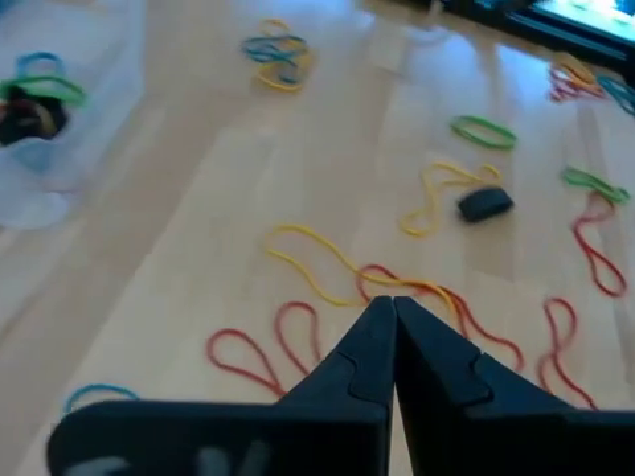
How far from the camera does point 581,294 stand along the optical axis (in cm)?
35.7

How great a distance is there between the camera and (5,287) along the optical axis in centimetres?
27.6

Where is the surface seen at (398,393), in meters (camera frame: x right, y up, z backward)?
(0.018, -0.034, -0.092)

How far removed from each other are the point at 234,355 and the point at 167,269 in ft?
0.258

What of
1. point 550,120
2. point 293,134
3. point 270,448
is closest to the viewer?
point 270,448

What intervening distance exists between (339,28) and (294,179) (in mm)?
262

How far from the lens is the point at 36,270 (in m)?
0.286

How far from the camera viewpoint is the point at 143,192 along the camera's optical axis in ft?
1.102

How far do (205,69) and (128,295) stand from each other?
0.828 feet

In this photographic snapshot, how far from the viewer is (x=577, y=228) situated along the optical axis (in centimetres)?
40.2

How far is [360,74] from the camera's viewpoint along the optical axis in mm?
478

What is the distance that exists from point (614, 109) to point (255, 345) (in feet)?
1.853

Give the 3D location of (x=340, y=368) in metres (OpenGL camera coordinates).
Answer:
(0.004, -0.021, -0.068)

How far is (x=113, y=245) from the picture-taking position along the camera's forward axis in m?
0.305

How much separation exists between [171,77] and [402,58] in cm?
27.0

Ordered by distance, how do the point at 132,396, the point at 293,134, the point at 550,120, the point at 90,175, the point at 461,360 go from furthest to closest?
the point at 550,120, the point at 293,134, the point at 90,175, the point at 132,396, the point at 461,360

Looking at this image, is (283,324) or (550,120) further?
(550,120)

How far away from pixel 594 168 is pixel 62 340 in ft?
1.717

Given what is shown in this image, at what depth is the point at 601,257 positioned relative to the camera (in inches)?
15.18

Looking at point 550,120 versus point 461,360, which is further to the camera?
point 550,120

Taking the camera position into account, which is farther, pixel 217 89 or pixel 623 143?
pixel 623 143

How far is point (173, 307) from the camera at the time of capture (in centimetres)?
28.8

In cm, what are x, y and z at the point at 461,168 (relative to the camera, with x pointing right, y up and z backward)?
(14.3, 6.9, -41.9)
